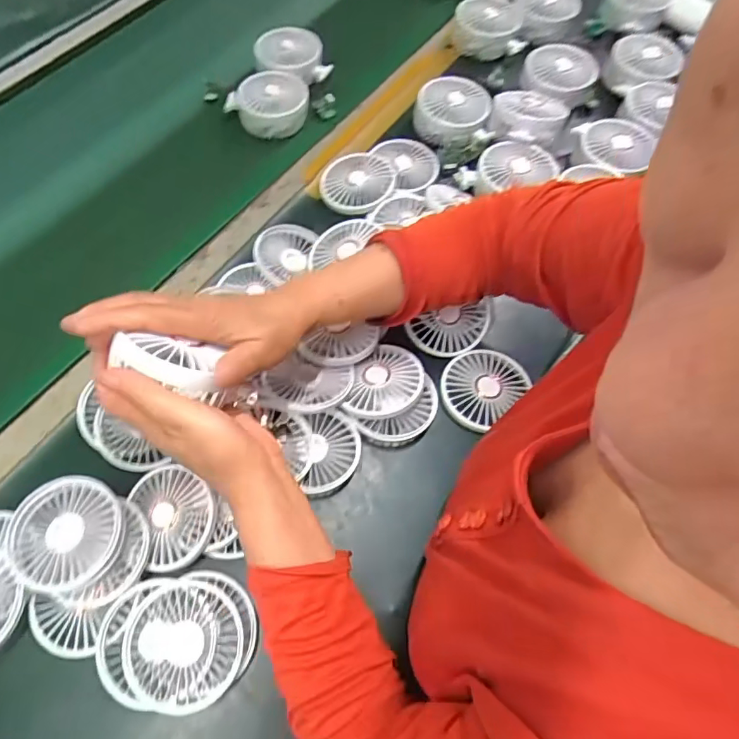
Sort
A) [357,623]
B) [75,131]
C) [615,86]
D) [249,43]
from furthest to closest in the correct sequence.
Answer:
[249,43]
[615,86]
[75,131]
[357,623]

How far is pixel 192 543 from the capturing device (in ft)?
1.287

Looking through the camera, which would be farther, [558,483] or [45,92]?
[45,92]

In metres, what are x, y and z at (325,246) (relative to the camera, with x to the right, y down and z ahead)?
(-0.051, -0.131, 0.553)

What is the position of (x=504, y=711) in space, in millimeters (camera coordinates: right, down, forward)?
(54, 139, 204)

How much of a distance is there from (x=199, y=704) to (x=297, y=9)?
4.052ft

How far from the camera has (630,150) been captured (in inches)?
25.81

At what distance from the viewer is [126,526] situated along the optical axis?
15.45 inches

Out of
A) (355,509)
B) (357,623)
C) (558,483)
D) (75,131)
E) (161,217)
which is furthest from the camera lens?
(75,131)

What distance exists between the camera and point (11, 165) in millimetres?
585

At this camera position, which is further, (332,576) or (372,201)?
(372,201)

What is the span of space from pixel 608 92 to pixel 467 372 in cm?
47.8

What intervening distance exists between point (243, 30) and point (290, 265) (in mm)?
750

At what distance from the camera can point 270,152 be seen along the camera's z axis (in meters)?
0.675

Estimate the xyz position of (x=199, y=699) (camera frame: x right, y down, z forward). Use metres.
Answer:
(-0.125, 0.242, 0.341)

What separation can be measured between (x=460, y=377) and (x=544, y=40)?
21.22 inches

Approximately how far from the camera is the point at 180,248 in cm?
59.4

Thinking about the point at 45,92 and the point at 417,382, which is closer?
the point at 417,382

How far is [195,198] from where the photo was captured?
24.46 inches

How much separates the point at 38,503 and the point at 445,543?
1.059 feet

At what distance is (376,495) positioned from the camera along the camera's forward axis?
463mm

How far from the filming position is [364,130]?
703mm

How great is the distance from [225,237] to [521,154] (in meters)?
0.360
